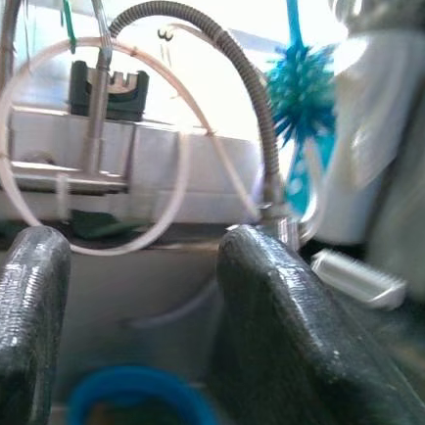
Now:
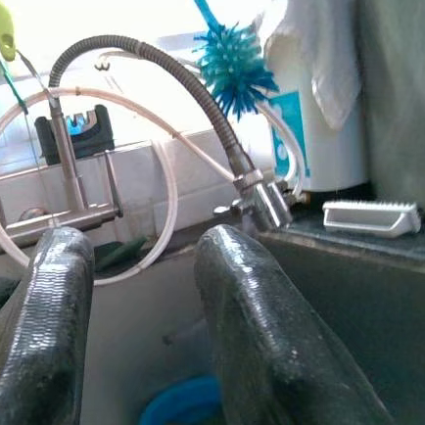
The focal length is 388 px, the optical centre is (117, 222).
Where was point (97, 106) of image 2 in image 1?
[141, 72]
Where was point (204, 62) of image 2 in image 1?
[273, 76]
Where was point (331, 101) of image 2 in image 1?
[366, 160]
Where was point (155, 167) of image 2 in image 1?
[171, 155]
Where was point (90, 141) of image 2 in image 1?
[121, 105]
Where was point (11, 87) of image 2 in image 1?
[66, 17]
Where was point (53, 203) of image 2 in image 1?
[64, 154]
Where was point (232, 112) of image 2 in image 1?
[282, 136]
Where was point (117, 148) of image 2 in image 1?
[142, 121]
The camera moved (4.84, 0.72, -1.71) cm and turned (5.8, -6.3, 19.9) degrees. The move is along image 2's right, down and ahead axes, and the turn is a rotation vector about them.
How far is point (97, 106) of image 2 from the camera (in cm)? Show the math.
In image 1: (141, 72)
Lens distortion: small
Without the rotation = (141, 72) rotated by (-5.8, 6.3, -19.9) degrees = (137, 108)
Shift in x = 137 - 97 = 40 px
Pixels from centre = 137 - 117 = 20 px
Depth = (focal length * move right - pixels from centre * move ahead) / shift = (388 * 4.84 - 20 * (-1.71)) / 40 = (1877.92 - (-34.2)) / 40 = 1912.12 / 40 = 47.8 cm
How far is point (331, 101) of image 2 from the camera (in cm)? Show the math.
In image 1: (366, 160)
Lens distortion: small
Without the rotation = (366, 160) rotated by (-5.8, 6.3, -19.9) degrees = (391, 103)
Shift in x = 391 - 331 = 60 px
Pixels from centre = 391 - 117 = 274 px
Depth = (focal length * move right - pixels from centre * move ahead) / shift = (388 * 4.84 - 274 * (-1.71)) / 60 = (1877.92 - (-468.54)) / 60 = 2346.46 / 60 = 39.1 cm
